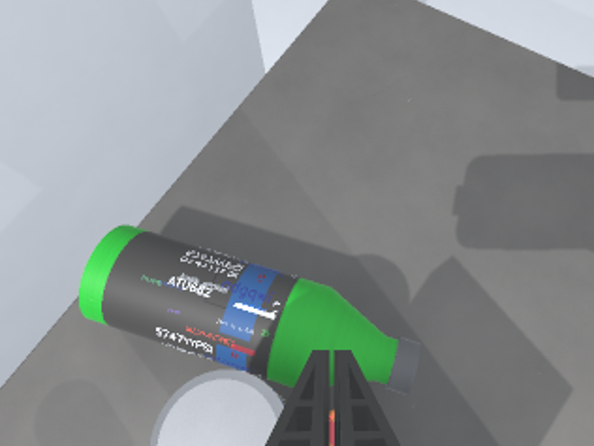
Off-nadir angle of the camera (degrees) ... 23°
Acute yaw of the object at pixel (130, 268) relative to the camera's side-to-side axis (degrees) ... 19°
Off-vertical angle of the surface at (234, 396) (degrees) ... 90°
